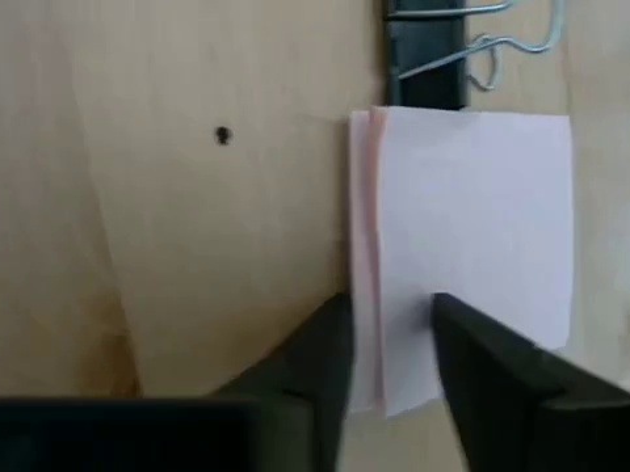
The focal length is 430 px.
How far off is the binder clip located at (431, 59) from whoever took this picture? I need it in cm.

Somewhere near 9.2 cm.

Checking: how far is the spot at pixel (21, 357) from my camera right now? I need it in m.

0.071 m, roughly.

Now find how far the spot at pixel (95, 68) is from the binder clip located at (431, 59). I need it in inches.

Estimated: 2.6 in.

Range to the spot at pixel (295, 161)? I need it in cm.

Maybe 8.4 cm.

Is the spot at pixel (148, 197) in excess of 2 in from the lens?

yes

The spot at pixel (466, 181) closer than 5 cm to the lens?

no

